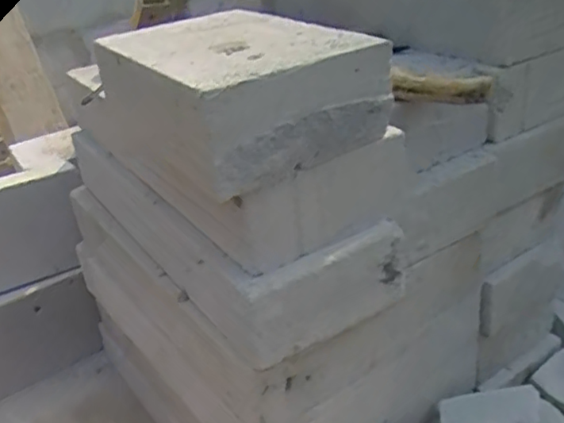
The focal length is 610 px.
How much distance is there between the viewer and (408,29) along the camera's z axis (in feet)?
2.890

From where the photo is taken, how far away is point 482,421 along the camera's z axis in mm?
849

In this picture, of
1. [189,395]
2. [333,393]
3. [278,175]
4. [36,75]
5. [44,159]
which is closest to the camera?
[278,175]

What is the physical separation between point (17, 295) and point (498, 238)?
90.1cm

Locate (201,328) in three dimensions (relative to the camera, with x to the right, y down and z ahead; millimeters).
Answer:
(-95, 138, 714)

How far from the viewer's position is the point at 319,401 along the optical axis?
70.6 centimetres

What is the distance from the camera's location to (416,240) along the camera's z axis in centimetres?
72.3

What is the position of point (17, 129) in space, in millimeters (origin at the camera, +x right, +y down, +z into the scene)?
(-907, -280, 2063)

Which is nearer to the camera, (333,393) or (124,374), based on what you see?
(333,393)

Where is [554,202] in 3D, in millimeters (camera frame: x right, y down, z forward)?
(415, -13, 928)

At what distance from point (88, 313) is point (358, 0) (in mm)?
809

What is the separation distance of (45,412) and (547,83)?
105.1 centimetres

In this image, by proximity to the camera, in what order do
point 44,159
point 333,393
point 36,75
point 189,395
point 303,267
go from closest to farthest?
point 303,267 < point 333,393 < point 189,395 < point 44,159 < point 36,75

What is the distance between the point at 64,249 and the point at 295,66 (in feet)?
2.745

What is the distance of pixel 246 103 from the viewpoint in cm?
50.6

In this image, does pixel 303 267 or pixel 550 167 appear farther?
pixel 550 167

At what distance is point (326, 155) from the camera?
576 mm

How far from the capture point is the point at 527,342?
0.999 metres

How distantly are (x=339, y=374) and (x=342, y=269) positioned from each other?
0.487 ft

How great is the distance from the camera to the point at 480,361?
3.123 feet

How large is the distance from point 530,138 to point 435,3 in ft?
0.744

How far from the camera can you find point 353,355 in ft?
2.291

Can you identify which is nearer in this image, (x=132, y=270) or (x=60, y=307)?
(x=132, y=270)
